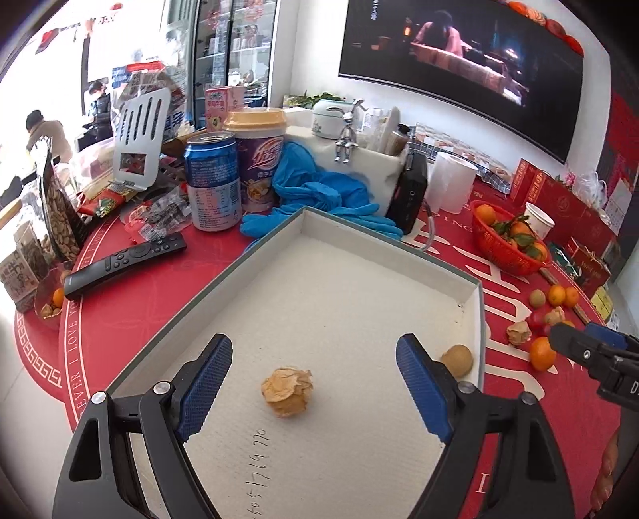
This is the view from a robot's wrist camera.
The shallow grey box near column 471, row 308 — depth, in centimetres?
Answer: 20.1 centimetres
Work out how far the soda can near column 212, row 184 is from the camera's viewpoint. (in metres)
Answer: 0.227 metres
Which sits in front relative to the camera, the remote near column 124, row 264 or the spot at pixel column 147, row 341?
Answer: the spot at pixel column 147, row 341
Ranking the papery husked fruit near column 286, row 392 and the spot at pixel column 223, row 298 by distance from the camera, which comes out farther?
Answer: the spot at pixel column 223, row 298
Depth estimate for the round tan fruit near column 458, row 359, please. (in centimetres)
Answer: 15.2 centimetres
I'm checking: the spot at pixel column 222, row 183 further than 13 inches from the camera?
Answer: no
